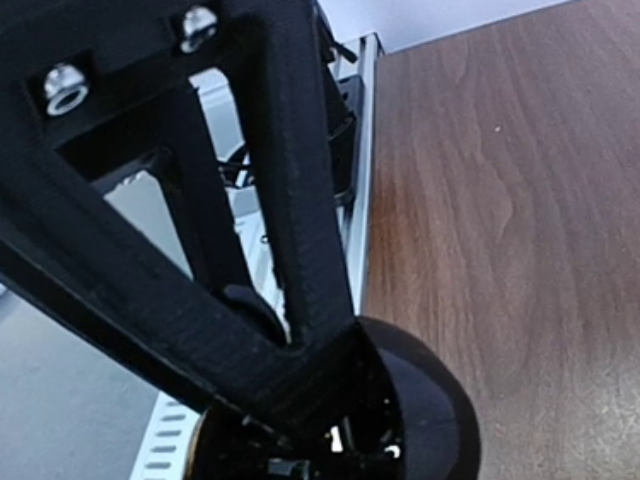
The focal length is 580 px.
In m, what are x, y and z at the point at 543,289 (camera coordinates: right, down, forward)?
(0.121, 0.027, 0.297)

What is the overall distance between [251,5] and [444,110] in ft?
1.352

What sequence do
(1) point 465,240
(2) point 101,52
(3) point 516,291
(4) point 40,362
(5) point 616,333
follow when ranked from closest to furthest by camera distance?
(2) point 101,52, (5) point 616,333, (3) point 516,291, (1) point 465,240, (4) point 40,362

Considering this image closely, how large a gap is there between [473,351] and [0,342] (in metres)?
0.416

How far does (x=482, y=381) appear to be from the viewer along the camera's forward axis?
0.893 ft

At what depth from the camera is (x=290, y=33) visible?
0.081 meters

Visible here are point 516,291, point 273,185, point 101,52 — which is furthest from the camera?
point 516,291

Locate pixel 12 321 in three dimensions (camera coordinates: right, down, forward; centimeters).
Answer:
(-28.7, 7.9, 48.8)

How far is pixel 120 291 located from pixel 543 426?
8.94 inches

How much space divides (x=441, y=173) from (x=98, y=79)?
1.178 ft

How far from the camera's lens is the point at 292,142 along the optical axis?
83 mm

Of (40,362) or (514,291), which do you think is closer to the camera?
(514,291)

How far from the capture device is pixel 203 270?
120 mm

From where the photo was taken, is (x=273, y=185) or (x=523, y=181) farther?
(x=523, y=181)

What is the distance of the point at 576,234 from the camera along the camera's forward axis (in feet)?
1.031

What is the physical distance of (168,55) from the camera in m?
0.074

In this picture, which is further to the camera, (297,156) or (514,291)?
(514,291)

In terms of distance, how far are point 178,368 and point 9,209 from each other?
3.1 centimetres

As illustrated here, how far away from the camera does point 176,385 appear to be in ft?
0.347

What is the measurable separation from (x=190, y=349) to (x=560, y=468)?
8.20 inches

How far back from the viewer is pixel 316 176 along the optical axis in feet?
0.283

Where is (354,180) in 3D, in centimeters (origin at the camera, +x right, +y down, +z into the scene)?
(2.6, -4.4, 43.2)

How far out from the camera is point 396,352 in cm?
9.1
